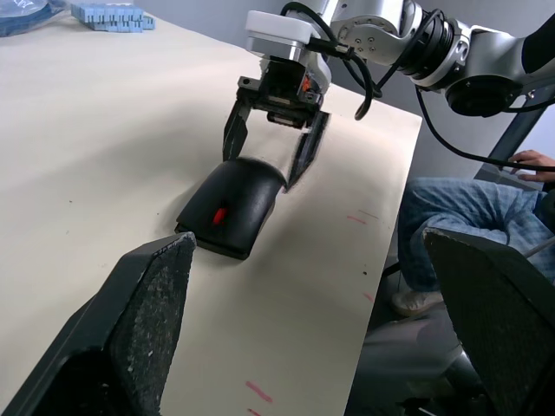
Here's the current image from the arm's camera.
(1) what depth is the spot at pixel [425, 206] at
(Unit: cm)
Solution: About 97.1 cm
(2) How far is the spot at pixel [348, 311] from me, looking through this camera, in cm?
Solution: About 23.2 cm
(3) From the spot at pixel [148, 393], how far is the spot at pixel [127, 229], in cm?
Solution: About 19.9 cm
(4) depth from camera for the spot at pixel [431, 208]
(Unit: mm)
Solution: About 967 mm
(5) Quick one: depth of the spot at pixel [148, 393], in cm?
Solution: About 6.8 cm
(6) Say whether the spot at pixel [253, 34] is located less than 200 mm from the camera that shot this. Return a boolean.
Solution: False
